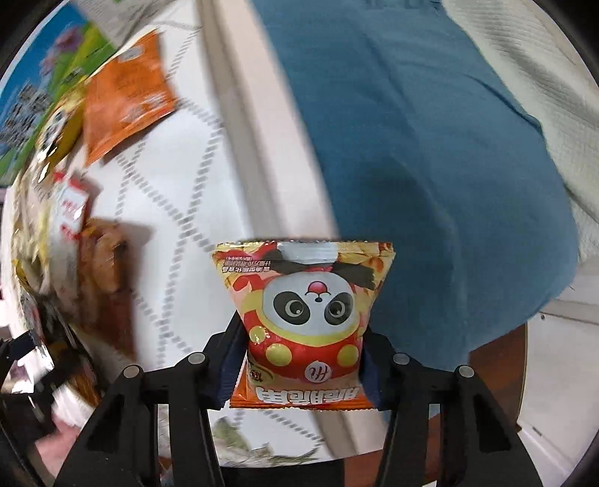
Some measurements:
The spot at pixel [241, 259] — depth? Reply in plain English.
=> Maybe 9.4 centimeters.
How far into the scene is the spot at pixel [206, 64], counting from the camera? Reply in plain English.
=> 10.3 centimeters, roughly.
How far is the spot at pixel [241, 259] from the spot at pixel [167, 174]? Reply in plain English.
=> About 7.4 centimeters, straight-line.
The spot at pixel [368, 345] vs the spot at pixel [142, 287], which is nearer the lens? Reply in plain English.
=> The closer one is the spot at pixel [368, 345].
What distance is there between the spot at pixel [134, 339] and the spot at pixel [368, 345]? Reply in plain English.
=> Straight line: 13.3 centimeters.
